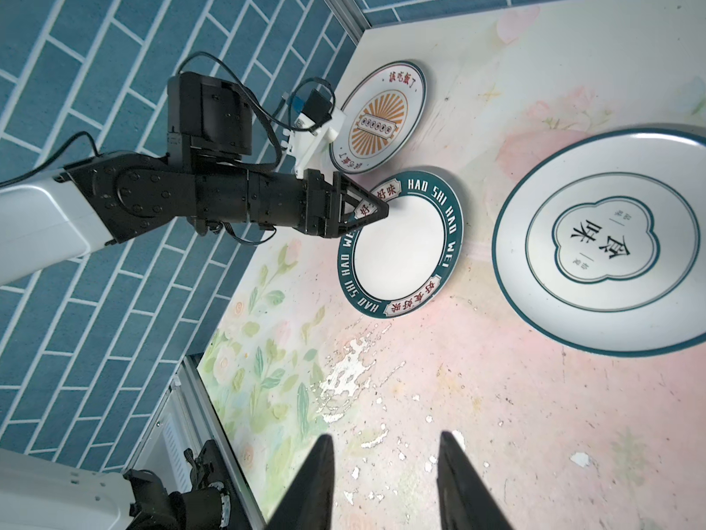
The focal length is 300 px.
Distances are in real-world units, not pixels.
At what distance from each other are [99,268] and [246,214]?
0.372 metres

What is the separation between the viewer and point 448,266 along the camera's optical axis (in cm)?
32.0

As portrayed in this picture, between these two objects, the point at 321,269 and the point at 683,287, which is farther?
the point at 321,269

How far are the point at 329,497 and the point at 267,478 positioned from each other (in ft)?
1.326

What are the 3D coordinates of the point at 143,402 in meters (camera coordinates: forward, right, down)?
(0.637, -0.426, 0.263)

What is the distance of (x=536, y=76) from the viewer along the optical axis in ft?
1.084

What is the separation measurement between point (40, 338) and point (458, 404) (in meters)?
0.630

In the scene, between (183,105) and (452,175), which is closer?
(183,105)

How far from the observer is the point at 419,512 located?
274 mm

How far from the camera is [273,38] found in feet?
1.786

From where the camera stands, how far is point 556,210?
0.273 metres

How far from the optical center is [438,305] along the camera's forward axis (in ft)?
1.061

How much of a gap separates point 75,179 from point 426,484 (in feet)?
1.218

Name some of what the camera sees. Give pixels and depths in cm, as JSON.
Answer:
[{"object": "sunburst plate", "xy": [379, 120], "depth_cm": 46.9}]

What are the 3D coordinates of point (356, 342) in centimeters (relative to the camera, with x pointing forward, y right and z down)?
(38.0, 0.6, 9.3)

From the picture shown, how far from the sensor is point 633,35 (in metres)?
0.278

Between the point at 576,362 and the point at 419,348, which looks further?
the point at 419,348

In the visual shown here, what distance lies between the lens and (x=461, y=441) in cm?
26.9
